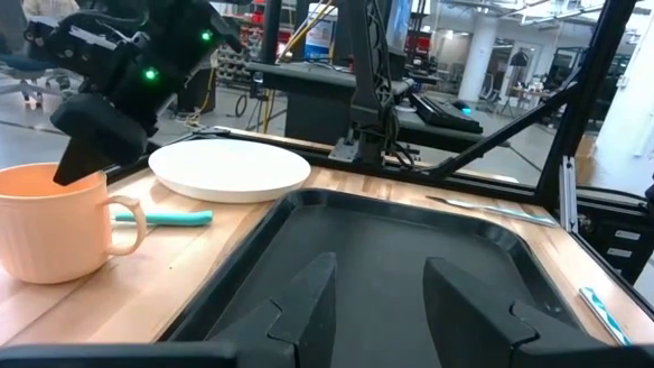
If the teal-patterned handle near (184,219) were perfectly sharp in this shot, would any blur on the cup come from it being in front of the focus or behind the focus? In front of the focus.
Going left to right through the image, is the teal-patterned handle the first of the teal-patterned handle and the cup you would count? No.
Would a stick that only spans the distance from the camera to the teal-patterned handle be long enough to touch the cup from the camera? Yes.
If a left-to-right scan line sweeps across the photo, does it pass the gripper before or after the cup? After.
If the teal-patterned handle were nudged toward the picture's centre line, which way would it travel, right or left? Right.
